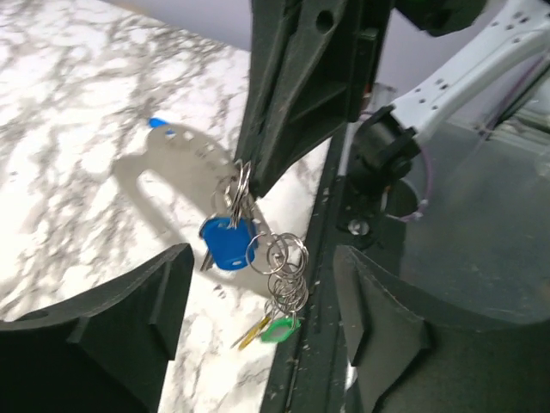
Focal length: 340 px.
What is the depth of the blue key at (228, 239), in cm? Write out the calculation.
Real span ≈ 2.5 cm
Opposite edges: (228, 218), (228, 270)
Span in pixels = 270 - 218 = 52 px
Distance = focal length × real span / span in pixels = 340 × 2.5 / 52 = 16.3 cm
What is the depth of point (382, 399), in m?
0.084
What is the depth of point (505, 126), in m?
0.766
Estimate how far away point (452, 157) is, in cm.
66.8
